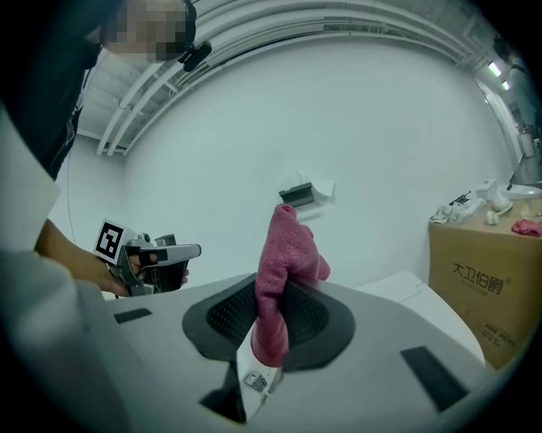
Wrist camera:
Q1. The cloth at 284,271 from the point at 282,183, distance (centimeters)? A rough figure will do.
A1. about 66 centimeters

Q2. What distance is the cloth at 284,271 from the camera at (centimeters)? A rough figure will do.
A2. about 10 centimeters

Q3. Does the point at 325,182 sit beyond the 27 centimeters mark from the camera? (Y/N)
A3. Y

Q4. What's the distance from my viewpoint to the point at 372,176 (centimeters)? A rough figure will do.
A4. about 60 centimeters

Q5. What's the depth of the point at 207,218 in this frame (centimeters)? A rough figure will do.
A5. about 83 centimeters

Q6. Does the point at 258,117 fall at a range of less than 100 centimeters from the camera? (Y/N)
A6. Y

